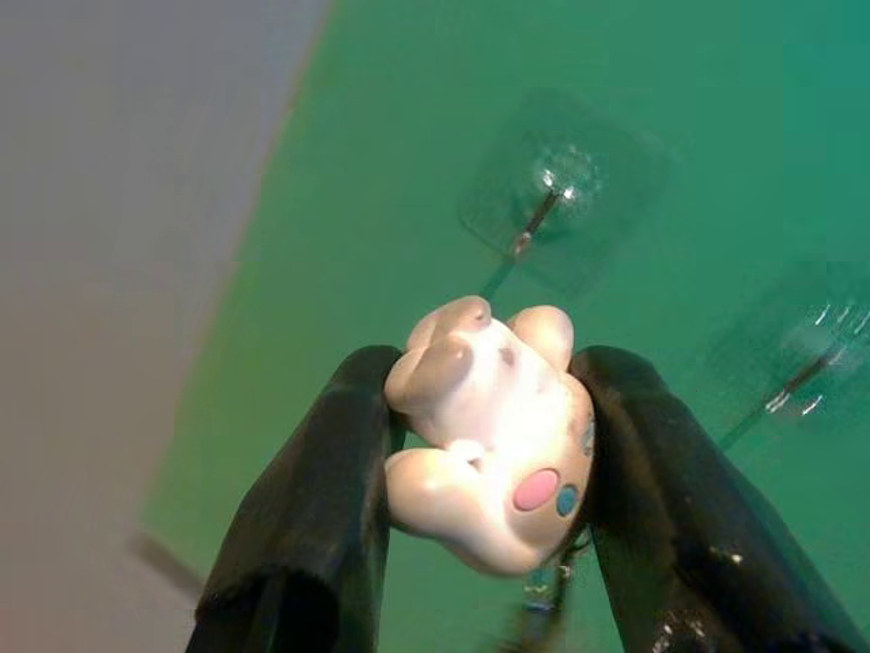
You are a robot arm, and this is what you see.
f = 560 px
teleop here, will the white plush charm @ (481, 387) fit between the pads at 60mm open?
yes
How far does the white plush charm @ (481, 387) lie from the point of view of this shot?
roughly 76mm
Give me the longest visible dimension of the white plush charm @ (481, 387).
roughly 37mm
